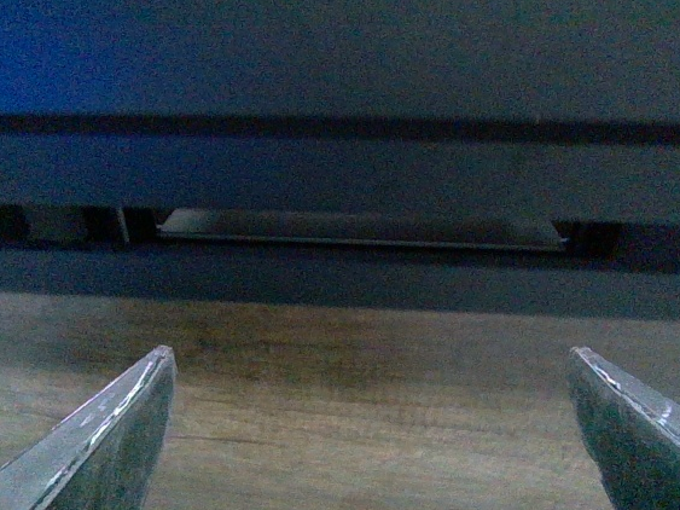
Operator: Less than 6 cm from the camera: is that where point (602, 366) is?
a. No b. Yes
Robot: a
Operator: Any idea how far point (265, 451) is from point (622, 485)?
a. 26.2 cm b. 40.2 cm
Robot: a
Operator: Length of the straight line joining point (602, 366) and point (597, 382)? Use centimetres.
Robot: 0.3 cm.
